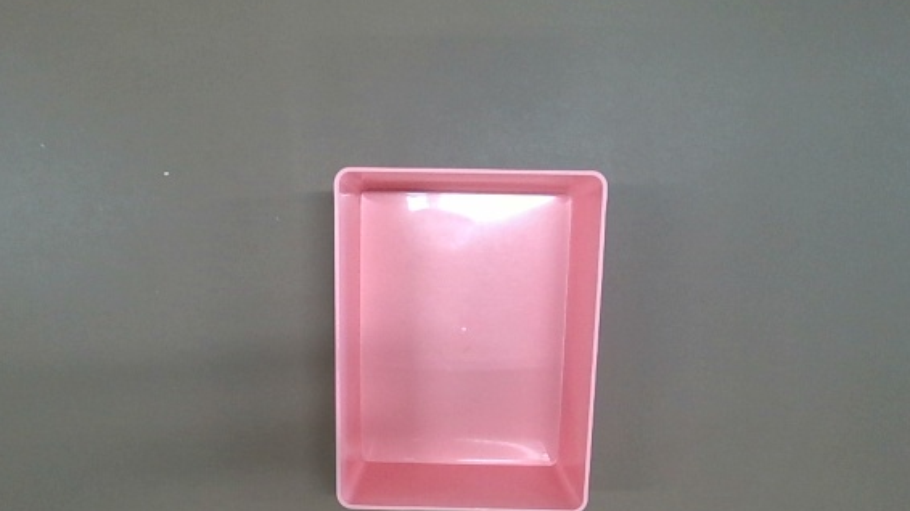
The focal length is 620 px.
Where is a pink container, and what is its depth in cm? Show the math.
Pixel: (586, 341)
Opposite edges: (465, 510), (471, 171)
Size in pixels = √((471 - 465)² + (510 - 171)²) = 339 px
Actual size ≈ 32.4 cm
Depth = focal length × actual size / size in pixels = 620 × 32.4 / 339 = 59.3 cm
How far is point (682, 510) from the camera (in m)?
0.698
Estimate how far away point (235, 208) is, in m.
0.653
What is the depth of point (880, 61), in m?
0.608
